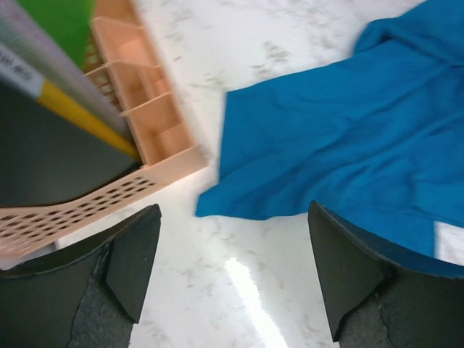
Question: Say left or right: where is the gripper relative to the blue t-shirt at (341, 130) in the picture?
Answer: left

Question: If the peach tray at (156, 138) stays put, which way does the blue t-shirt at (341, 130) go to reach it, right or left?
Answer: left

